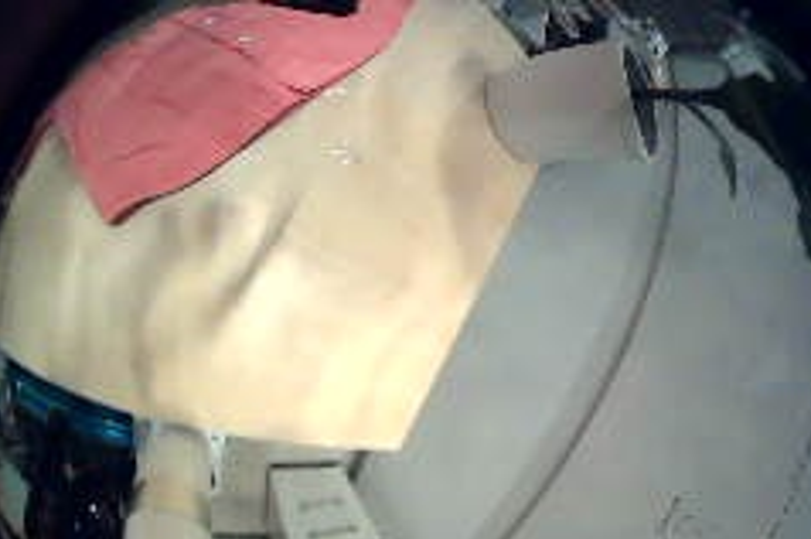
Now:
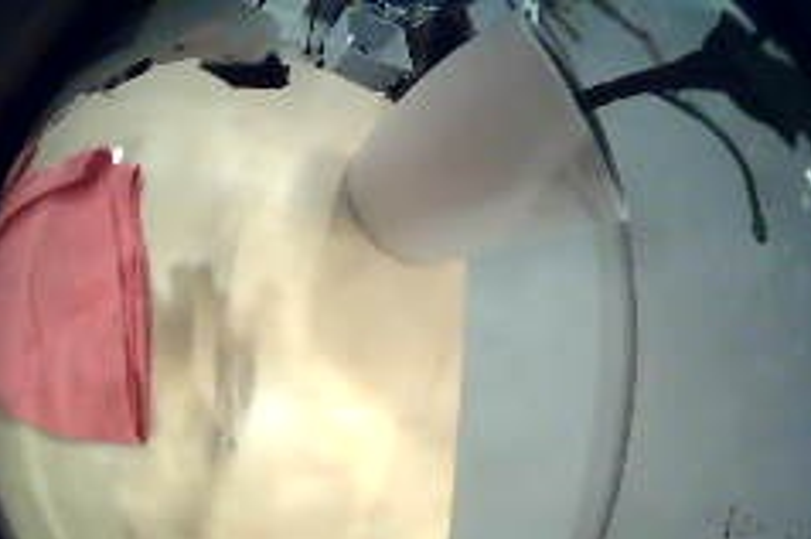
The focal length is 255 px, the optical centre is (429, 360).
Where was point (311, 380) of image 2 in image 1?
[420, 165]
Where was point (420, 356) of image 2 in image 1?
[485, 206]
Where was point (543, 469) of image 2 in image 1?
[516, 406]
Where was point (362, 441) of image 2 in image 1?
[427, 228]
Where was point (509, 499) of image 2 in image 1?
[474, 426]
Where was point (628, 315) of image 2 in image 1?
[638, 302]
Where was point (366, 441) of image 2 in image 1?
[429, 230]
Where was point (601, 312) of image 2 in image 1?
[616, 291]
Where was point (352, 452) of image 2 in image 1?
[418, 229]
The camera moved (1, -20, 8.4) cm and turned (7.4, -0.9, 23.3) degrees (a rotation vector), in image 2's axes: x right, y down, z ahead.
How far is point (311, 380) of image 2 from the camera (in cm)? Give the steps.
Same point in image 1: (420, 165)
Lens distortion: too large to triangulate
Depth ≈ 21.3 cm
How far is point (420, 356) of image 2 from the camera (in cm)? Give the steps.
Same point in image 1: (485, 206)
Lens distortion: too large to triangulate
Depth ≈ 29.2 cm
